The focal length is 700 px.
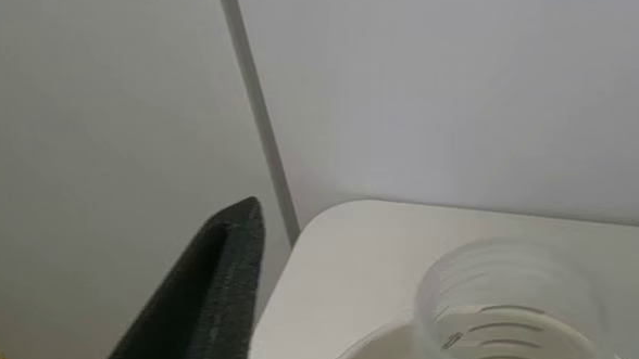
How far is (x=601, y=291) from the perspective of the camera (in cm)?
27.9

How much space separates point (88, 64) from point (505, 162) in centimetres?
20.5

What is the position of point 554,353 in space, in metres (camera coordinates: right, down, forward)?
(0.059, 0.043, 0.167)

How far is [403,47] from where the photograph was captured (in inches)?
10.85

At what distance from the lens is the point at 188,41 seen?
1.035ft

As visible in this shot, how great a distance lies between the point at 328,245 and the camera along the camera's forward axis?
1.051ft

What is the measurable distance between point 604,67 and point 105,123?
0.26 meters

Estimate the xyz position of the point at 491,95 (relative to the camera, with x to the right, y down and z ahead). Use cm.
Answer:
(6.9, -3.3, 27.7)

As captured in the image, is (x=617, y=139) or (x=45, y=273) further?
(x=45, y=273)

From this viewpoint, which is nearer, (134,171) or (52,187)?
(134,171)

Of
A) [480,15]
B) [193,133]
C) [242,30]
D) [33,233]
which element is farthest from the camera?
[33,233]

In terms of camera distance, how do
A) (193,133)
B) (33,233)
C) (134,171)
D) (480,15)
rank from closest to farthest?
(480,15), (193,133), (134,171), (33,233)

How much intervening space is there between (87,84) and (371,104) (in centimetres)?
15.3

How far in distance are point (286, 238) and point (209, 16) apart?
0.432 ft

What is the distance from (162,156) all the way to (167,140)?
0.01m

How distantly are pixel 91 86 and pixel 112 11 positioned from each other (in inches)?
2.29

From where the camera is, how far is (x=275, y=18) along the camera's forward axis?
28.8cm

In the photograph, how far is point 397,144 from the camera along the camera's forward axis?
31.1 centimetres

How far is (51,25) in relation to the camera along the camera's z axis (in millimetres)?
348

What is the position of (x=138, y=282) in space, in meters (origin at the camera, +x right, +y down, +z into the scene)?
(-0.126, 0.074, 0.509)

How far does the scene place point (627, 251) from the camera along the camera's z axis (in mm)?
290

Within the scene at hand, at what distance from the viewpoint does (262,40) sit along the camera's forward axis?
0.972ft

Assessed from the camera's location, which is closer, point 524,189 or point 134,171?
point 524,189
